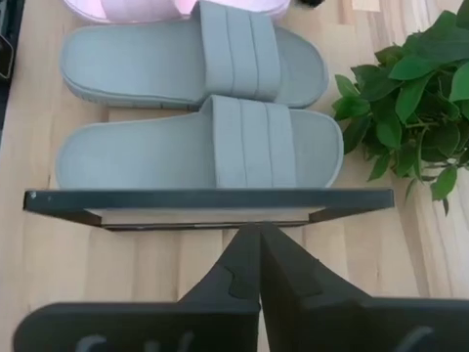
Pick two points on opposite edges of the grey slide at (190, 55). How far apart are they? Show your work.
Real span ≈ 25.3 cm
Endpoints: (61, 58), (318, 53)
Span in pixels = √((318 − 61)² + (58 − 53)²) = 257 px
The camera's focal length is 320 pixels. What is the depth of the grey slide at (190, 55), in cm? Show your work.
Depth = focal length × real span ÷ span in pixels = 320 × 25.3 ÷ 257 = 31.5 cm
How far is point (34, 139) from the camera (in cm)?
34.9
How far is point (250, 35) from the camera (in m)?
0.290
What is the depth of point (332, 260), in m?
0.345
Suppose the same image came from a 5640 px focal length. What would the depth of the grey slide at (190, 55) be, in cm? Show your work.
Depth = focal length × real span ÷ span in pixels = 5640 × 25.3 ÷ 257 = 555.2 cm
